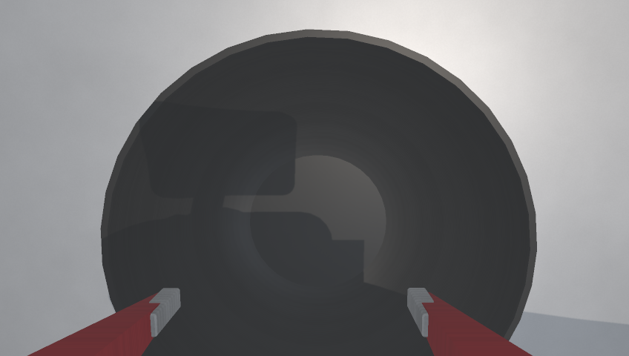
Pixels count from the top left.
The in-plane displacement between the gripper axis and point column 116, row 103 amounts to 10.8 centimeters left and 7.7 centimeters up.
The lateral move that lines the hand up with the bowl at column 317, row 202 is 0.8 centimeters right.
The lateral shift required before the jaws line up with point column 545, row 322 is 15.0 centimeters right.
